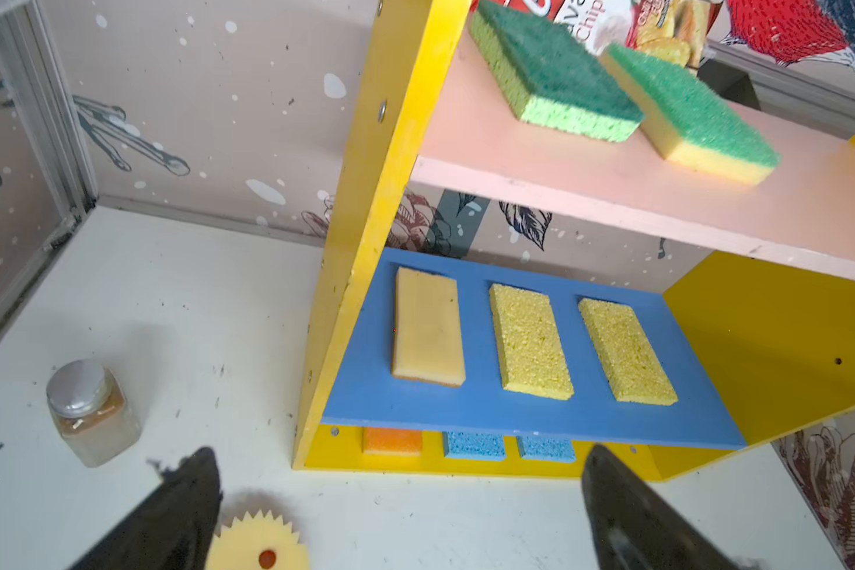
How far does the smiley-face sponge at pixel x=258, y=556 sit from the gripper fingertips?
My estimate: 36.1cm.

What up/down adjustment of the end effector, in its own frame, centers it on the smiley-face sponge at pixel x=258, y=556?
It's 31.1cm down.

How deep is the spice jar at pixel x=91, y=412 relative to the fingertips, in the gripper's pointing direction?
The spice jar at pixel x=91, y=412 is 17.7cm ahead.

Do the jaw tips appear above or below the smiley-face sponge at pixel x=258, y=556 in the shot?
In the shot, the jaw tips are above the smiley-face sponge at pixel x=258, y=556.

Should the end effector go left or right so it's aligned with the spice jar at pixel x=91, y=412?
The spice jar at pixel x=91, y=412? left.

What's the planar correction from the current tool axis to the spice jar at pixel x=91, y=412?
Move 25.7cm left and 18.5cm down.

